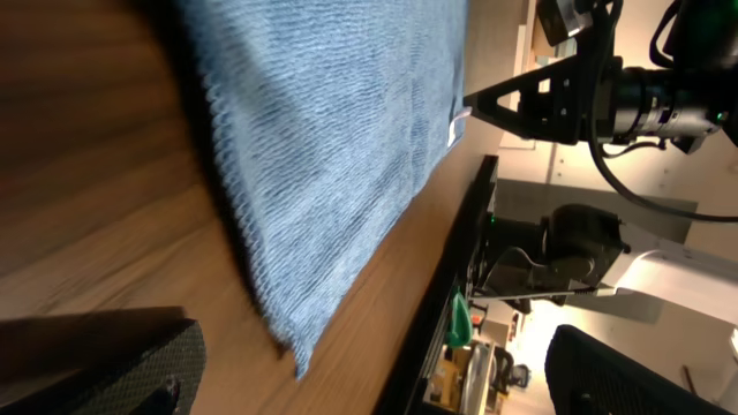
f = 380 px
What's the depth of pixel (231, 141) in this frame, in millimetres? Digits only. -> 94
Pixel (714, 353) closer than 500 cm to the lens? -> yes
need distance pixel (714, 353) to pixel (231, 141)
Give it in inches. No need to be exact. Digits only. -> 175
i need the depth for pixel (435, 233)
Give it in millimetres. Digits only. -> 353
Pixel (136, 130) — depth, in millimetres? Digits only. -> 74
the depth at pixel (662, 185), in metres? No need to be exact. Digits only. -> 2.93
